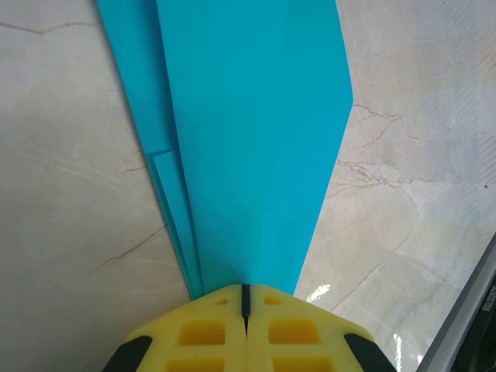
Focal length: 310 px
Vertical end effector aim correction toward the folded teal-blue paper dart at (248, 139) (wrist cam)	up
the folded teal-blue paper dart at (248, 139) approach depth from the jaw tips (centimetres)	2.2
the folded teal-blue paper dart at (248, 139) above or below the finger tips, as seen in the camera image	above
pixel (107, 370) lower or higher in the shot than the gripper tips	lower
